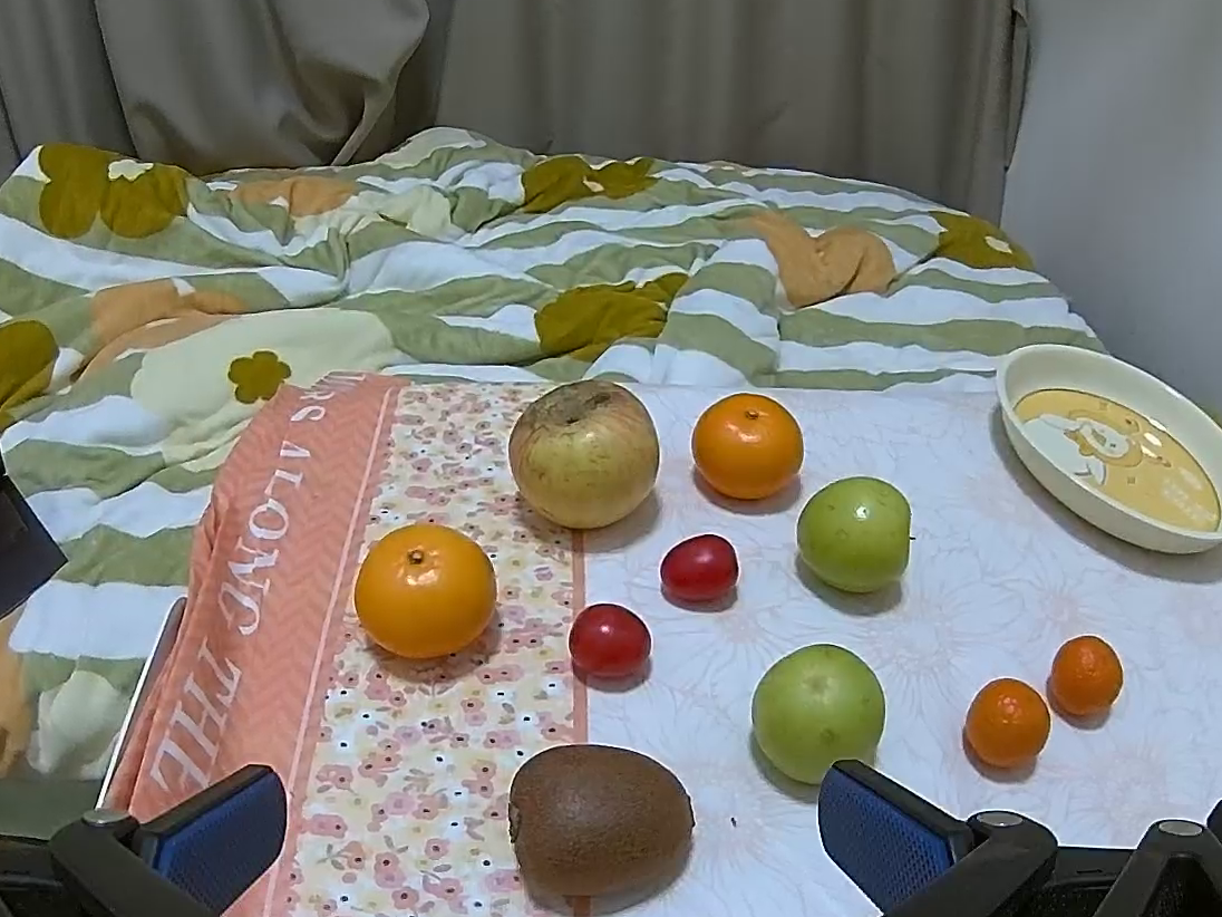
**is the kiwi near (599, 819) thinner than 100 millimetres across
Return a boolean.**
true

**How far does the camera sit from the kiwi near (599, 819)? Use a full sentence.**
In this image, the depth of the kiwi near (599, 819) is roughly 259 millimetres.

